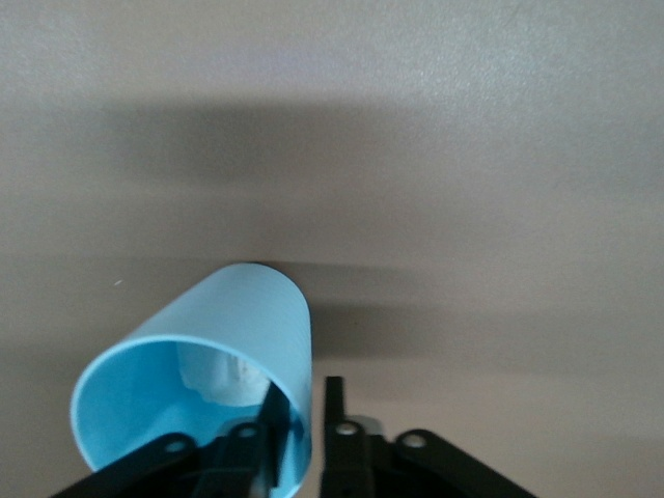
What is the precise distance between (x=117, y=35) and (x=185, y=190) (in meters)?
0.067

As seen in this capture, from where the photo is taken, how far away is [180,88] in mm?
169

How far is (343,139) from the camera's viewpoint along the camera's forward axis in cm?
17.2

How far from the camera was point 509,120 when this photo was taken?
16.4 cm

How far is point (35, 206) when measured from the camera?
19.2 cm

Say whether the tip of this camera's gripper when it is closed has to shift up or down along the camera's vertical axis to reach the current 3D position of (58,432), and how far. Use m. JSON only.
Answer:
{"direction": "down", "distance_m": 0.051}

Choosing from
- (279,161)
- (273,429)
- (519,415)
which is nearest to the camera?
(273,429)

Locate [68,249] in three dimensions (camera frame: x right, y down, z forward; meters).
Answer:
(-0.133, -0.001, 0.199)

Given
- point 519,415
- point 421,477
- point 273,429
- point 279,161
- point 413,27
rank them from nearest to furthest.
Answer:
1. point 421,477
2. point 273,429
3. point 413,27
4. point 279,161
5. point 519,415

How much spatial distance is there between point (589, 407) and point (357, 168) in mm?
176

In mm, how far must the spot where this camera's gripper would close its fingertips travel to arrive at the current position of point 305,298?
51

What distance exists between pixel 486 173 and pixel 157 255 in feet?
0.520

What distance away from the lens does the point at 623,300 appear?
18.8cm

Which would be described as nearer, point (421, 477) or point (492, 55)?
point (421, 477)

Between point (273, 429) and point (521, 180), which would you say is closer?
point (273, 429)

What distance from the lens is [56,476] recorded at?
256mm

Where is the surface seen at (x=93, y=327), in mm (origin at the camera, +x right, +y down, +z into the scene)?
(-130, 41, 214)

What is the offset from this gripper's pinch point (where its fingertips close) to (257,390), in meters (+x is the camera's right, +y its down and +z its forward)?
(-0.026, 0.007, 0.027)

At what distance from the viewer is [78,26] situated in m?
0.163

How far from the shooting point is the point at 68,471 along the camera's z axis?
254 mm

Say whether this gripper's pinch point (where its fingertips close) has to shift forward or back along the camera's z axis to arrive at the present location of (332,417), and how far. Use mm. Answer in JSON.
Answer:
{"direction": "back", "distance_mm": 38}

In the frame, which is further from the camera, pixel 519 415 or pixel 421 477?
pixel 519 415

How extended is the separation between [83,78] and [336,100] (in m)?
0.109

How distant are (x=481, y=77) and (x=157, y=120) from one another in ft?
0.452

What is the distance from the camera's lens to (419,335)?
202 mm

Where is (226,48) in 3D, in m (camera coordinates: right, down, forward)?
(-0.044, -0.082, 0.162)

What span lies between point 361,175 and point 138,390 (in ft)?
0.419
